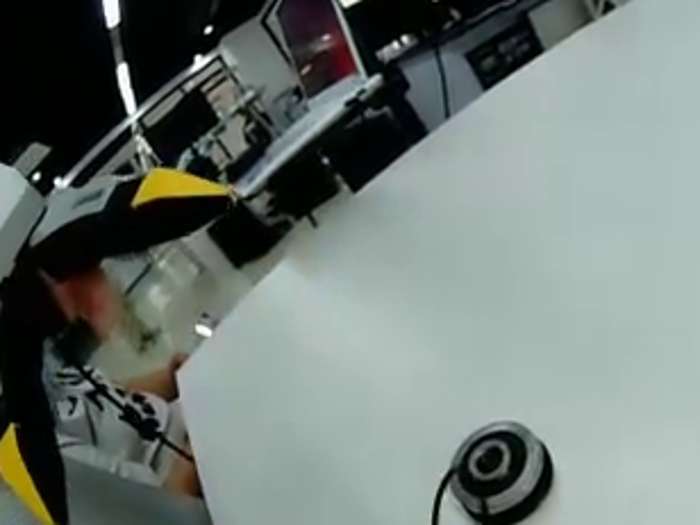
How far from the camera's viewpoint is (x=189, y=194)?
0.189 m

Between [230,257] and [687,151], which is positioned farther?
[230,257]

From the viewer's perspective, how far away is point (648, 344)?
0.189 meters

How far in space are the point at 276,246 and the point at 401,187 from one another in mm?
3320

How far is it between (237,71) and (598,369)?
18.345 ft

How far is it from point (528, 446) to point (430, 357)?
120 millimetres

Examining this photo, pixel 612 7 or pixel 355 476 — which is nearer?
pixel 355 476

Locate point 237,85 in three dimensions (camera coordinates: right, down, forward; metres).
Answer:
(-1.318, -1.911, 4.959)

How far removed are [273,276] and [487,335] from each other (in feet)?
1.304

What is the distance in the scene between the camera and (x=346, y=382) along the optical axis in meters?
0.327

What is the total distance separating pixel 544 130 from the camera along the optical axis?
47.1 cm

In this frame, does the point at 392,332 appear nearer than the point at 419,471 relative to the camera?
No

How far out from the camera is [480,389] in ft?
0.787

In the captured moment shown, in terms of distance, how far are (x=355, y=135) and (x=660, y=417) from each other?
8.452ft

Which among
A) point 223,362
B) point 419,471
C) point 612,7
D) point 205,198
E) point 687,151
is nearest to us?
point 205,198

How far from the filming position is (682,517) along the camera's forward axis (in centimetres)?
12.1

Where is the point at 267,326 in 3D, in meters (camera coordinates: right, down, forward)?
(-0.090, 0.065, 0.505)

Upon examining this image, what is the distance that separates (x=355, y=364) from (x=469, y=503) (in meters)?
0.171

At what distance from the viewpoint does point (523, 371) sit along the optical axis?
230mm

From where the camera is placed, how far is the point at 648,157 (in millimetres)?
311

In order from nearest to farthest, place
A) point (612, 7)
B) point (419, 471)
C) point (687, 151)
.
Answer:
point (419, 471) → point (687, 151) → point (612, 7)

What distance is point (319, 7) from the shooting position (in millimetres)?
689

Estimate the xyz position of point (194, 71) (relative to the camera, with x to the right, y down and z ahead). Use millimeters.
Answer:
(-1933, -2196, 5154)
